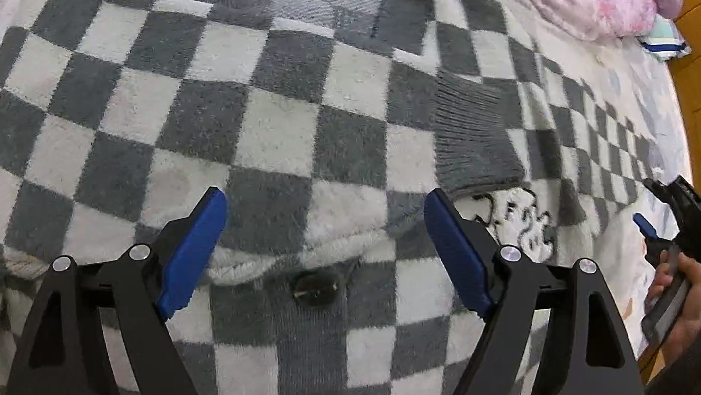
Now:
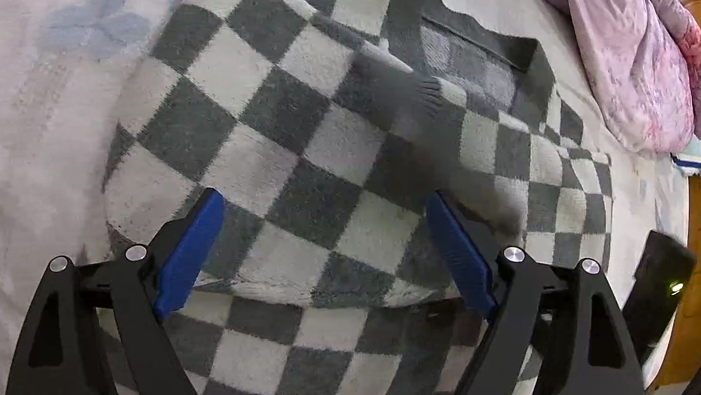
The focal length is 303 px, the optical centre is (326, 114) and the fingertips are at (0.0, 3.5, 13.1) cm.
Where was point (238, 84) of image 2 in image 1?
[45, 79]
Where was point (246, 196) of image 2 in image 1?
[58, 180]
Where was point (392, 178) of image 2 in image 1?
[187, 128]
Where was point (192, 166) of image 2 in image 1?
[17, 164]
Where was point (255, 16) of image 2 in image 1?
[55, 15]
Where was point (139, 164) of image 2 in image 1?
out of view
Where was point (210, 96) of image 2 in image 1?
[23, 99]
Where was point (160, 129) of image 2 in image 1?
out of view
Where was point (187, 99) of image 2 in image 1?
[6, 107]
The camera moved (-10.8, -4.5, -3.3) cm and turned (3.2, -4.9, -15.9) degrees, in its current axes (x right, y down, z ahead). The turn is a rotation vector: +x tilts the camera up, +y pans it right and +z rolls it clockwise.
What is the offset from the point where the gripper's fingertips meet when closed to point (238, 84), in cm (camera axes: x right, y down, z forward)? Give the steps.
Match in image 1: (45, 79)
Lens distortion: too large to triangulate
Estimated depth ≈ 18.5 cm
Right of the camera = (x - centre x) · depth / focal length = (238 - 326) · 18.5 / 303 = -5.4 cm
Down from the camera = (y - centre y) · depth / focal length = (84 - 114) · 18.5 / 303 = -1.8 cm
Offset = (right, down, depth) - fingertips = (-5.4, -1.8, 18.5) - (0.0, 3.5, 13.1) = (-5.4, -5.3, 5.4) cm
Is that point where the fingertips would close? no
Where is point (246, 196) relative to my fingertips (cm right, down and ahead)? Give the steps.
Match in image 1: (58, 180)
Lens distortion: too large to triangulate
Estimated depth ≈ 16.8 cm
Right of the camera ≈ -4.7 cm
Down from the camera ≈ 4.7 cm
Offset = (right, down, depth) - fingertips = (-4.7, 4.7, 16.8) - (0.0, 3.5, 13.1) = (-4.7, 1.2, 3.7) cm
Is that point where the fingertips would close? no
